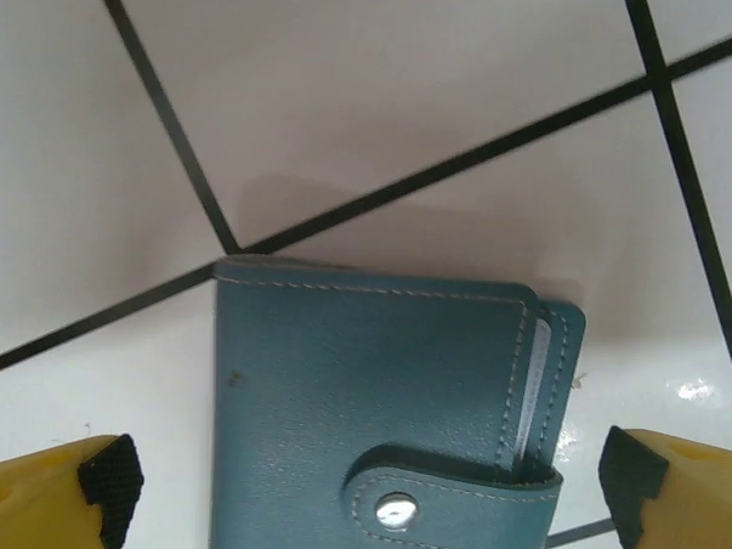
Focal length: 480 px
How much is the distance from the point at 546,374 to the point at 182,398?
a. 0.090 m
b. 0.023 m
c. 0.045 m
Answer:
a
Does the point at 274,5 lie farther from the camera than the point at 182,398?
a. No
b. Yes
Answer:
a
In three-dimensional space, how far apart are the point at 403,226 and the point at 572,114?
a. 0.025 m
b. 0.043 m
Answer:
b
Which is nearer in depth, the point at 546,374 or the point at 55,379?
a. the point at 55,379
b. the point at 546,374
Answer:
b
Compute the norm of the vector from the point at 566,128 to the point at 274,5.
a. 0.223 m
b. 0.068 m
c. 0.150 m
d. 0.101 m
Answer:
b
